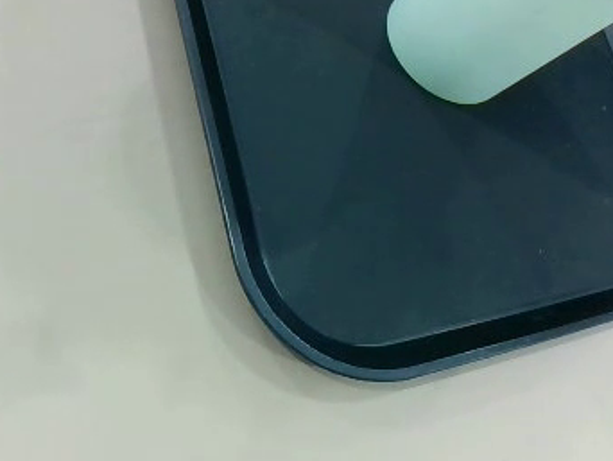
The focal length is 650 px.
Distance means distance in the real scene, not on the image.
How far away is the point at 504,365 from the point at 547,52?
13.6 centimetres

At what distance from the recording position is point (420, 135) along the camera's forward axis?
290 millimetres

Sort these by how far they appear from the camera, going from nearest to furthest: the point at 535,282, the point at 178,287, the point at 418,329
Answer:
1. the point at 178,287
2. the point at 418,329
3. the point at 535,282

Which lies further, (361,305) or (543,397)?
(543,397)

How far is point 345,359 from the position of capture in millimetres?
246

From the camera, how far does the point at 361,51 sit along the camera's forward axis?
293 mm

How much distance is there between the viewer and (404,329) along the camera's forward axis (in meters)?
0.263

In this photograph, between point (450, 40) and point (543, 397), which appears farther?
point (543, 397)

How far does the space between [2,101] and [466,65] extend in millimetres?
193

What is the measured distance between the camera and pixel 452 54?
10.45 inches

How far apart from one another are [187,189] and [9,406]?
0.109 metres

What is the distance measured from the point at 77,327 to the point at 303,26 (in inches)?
6.50

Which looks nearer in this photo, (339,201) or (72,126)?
(72,126)

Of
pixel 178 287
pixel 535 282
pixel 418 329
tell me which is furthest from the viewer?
pixel 535 282

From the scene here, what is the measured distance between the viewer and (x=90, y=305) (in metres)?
0.233

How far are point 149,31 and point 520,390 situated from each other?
22.9 cm

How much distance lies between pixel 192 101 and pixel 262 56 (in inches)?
1.47

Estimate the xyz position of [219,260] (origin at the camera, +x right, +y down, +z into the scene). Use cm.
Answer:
(-3.4, 1.2, 25.3)

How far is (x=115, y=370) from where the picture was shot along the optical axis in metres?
0.230

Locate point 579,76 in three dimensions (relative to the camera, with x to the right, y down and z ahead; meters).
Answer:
(0.153, -0.088, 0.335)

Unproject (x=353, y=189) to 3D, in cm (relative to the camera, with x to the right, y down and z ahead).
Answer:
(2.0, -1.7, 27.2)

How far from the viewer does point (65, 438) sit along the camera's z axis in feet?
0.713

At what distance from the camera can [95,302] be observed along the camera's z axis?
234 millimetres
